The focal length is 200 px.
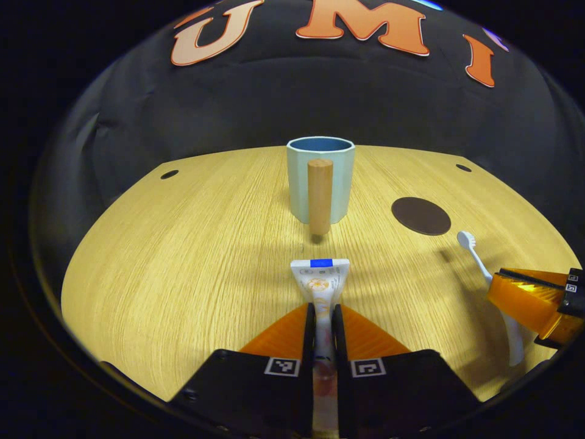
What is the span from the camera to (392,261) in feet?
0.665

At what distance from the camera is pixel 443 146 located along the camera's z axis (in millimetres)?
468

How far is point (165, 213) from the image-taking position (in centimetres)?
33.4

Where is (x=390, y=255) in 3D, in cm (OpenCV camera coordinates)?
(11.7, 5.0, 20.9)

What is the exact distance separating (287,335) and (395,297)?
0.440 ft

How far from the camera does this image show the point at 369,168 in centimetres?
40.1

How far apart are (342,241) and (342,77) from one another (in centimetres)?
48.0

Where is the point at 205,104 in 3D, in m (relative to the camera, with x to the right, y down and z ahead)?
(-0.278, -0.389, 0.449)

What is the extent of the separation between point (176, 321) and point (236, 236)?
158 millimetres

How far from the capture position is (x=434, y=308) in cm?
14.5

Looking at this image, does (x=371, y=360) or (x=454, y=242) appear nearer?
(x=371, y=360)

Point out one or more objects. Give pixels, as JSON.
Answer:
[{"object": "toothpaste", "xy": [320, 277]}]

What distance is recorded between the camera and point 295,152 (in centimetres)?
20.2

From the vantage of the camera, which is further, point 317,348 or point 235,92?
point 235,92

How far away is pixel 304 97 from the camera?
0.433 metres

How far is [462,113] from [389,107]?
10.70 inches

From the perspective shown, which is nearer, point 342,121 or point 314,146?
point 314,146

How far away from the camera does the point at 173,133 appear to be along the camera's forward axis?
0.517 meters
